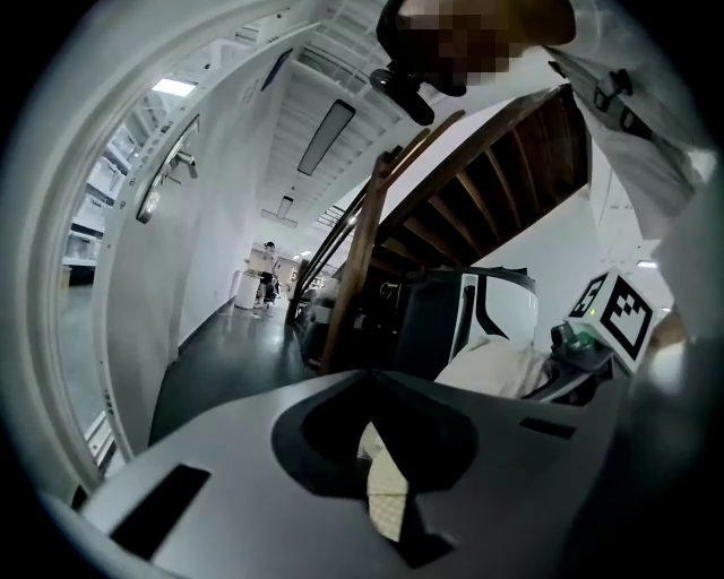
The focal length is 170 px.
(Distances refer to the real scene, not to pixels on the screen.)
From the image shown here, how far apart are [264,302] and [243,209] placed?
109.92 inches

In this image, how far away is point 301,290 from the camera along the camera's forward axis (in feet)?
9.577

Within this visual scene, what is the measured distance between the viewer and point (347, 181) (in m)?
2.290

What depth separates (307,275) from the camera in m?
2.697

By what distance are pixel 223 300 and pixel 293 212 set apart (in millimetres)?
2691

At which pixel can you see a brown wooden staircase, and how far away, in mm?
[498, 158], 933 mm

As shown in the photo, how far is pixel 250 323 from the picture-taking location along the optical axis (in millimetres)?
2308

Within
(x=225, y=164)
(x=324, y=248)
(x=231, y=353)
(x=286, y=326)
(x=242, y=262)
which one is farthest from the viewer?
(x=242, y=262)

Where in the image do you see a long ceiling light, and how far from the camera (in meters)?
(326, 136), 1.321 meters

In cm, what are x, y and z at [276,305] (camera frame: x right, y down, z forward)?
(-262.7, 54.1, 466.5)

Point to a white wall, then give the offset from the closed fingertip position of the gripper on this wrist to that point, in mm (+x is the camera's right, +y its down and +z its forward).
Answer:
[222,226], offset (-1450, -666, 1253)

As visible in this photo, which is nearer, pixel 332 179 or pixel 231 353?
pixel 231 353

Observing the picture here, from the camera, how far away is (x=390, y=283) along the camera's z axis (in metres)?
1.797

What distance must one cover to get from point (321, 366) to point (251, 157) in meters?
2.186

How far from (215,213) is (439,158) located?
185.9 cm

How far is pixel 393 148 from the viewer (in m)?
1.451

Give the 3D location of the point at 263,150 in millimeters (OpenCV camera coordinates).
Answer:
(-1259, -1675, 1565)

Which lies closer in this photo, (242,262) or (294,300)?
(294,300)

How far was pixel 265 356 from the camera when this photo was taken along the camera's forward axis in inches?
58.15

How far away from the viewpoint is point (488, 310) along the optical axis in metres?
0.632
